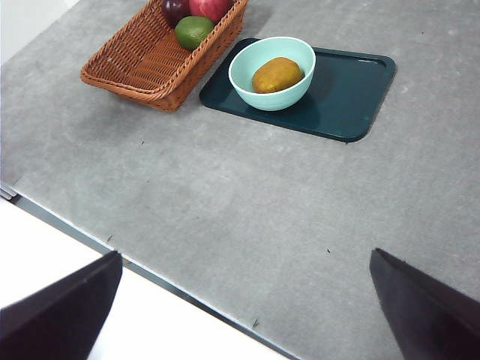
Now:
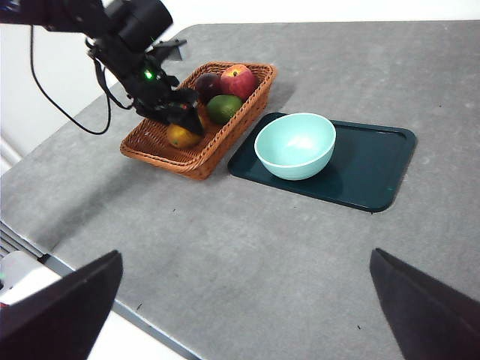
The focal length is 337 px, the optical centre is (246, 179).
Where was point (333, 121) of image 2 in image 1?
[313, 47]
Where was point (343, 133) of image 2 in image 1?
[323, 60]
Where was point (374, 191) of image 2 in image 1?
[350, 121]
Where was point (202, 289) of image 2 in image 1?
[174, 220]
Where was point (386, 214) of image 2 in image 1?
[361, 143]
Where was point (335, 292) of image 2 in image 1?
[307, 220]
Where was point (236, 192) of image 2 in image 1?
[209, 123]
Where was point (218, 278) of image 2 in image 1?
[191, 209]
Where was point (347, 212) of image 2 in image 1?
[322, 143]
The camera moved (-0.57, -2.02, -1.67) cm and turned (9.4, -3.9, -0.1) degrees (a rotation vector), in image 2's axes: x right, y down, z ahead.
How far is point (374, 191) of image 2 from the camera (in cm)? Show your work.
In image 1: (350, 121)
Lens distortion: small
Corrected for the turn = (350, 121) rotated by (-9.4, 3.9, 0.1) degrees = (374, 176)
Disparity in y = 176 − 191 = -15 px
Pixels from centre = 176 − 179 = -3 px
Depth = (focal length × move down − pixels from centre × move ahead) ÷ disparity = (337 × (-2.02) − (-3) × (-1.67)) ÷ (-15) = (-680.74 − 5.01) ÷ (-15) = -685.75 ÷ (-15) = 45.7 cm
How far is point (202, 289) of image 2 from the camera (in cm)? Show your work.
In image 1: (174, 220)
Lens distortion: small
Corrected for the turn = (174, 220) rotated by (-9.4, 3.9, 0.1) degrees = (196, 277)
Disparity in y = 277 − 289 = -12 px
Pixels from centre = 277 − 179 = 98 px
Depth = (focal length × move down − pixels from centre × move ahead) ÷ disparity = (337 × (-2.02) − 98 × (-1.67)) ÷ (-12) = (-680.74 − (-163.66)) ÷ (-12) = -517.08 ÷ (-12) = 43.1 cm
